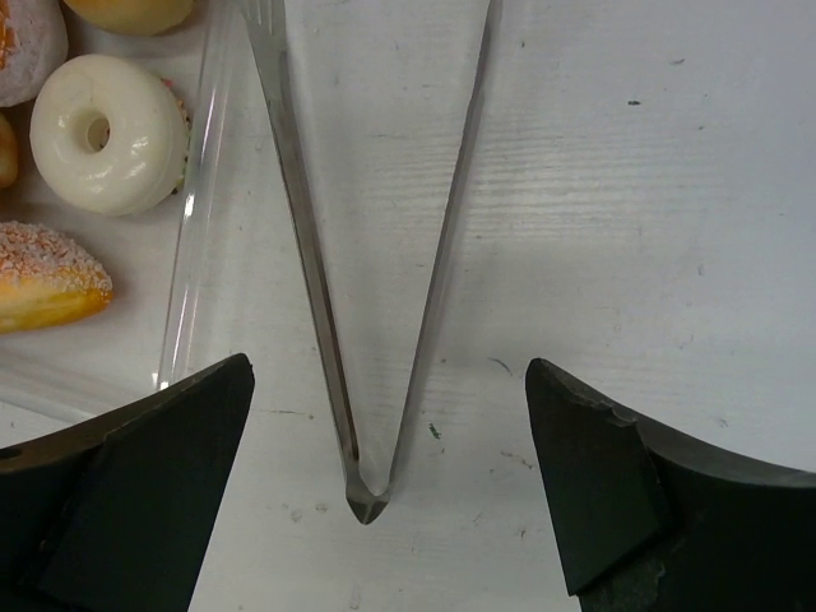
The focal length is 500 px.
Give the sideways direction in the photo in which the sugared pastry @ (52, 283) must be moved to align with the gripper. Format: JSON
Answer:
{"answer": "right"}
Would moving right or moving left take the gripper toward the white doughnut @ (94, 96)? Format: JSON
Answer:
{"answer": "left"}
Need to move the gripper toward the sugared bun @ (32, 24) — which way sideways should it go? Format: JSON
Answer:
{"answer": "left"}
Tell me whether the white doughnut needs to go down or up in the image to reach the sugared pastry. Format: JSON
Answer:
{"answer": "down"}
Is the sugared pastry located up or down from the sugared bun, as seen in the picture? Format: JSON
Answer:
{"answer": "down"}
